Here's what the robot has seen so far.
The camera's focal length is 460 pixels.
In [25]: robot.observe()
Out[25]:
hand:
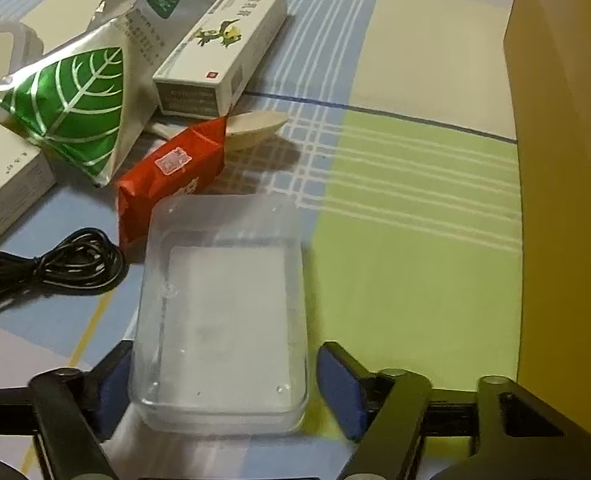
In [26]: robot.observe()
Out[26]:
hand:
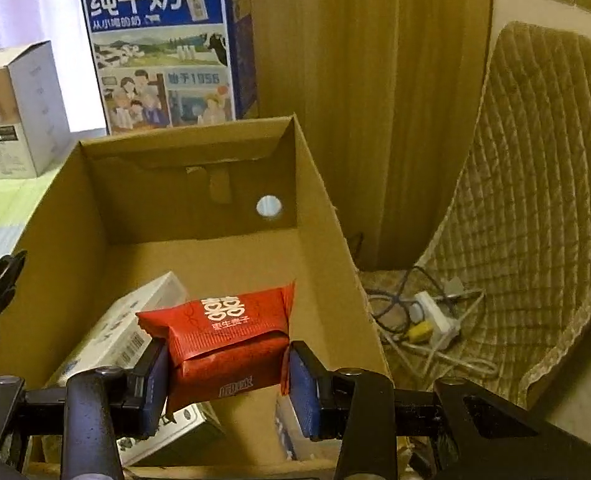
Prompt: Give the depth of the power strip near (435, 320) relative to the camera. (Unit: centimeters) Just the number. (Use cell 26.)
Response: 77.2

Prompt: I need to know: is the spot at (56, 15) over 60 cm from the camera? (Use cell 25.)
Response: No.

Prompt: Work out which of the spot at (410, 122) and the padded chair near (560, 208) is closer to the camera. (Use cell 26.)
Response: padded chair near (560, 208)

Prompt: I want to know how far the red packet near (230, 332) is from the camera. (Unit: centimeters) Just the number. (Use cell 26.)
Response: 13.5

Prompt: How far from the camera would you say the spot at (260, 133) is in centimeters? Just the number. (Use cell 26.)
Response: 42.1

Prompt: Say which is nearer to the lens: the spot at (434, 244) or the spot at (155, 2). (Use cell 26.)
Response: spot at (155, 2)

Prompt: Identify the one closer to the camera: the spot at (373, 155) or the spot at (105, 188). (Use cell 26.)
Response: spot at (105, 188)

